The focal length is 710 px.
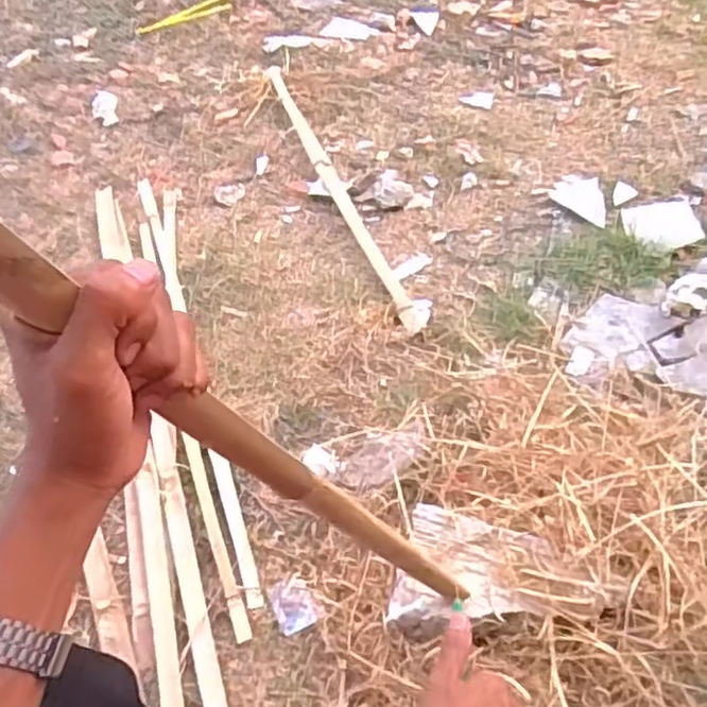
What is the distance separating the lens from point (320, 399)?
3.196 ft

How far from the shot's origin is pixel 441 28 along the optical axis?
5.227 ft

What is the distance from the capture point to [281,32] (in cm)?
165.8

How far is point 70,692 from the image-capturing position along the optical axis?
0.35 meters

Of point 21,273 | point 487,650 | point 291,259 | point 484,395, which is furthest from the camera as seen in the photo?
point 291,259

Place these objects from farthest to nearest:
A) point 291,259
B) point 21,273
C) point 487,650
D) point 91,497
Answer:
point 291,259
point 487,650
point 91,497
point 21,273

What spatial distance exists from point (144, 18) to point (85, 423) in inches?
67.59

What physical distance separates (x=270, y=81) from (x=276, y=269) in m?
0.55

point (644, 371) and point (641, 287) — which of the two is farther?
point (641, 287)

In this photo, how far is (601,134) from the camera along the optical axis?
51.38 inches

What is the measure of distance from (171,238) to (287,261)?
0.709 ft

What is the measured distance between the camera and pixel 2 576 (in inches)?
11.49

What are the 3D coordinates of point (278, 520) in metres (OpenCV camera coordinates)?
(-0.090, 0.202, 0.861)

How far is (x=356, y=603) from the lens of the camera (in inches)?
30.08

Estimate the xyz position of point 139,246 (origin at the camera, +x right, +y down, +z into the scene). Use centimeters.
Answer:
(-36.3, -18.1, 121.3)

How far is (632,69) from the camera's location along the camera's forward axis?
4.714ft

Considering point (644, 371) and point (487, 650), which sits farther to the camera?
point (644, 371)

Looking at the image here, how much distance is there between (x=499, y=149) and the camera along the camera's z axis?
4.257 ft

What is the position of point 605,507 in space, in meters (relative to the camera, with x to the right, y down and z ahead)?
(0.263, 0.161, 0.746)

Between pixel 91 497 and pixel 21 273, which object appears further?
pixel 91 497

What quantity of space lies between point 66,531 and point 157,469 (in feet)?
2.04

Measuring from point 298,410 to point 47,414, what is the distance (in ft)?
2.25

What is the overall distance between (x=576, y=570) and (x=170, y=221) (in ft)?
2.92
